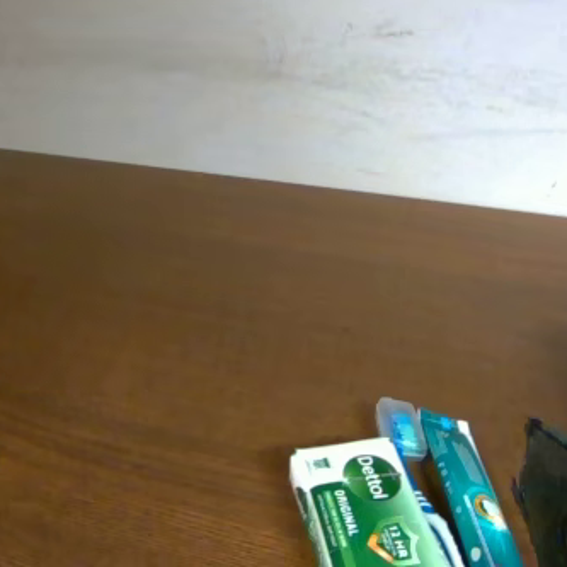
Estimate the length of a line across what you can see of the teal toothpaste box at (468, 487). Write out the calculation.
Physical span ≈ 2.3 cm
Edge pixels: (446, 496), (488, 481)
Apparent span = √((488 − 446)² + (496 − 481)²) = 45 px
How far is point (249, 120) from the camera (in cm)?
64.0
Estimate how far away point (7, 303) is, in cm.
43.7
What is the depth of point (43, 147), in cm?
74.3
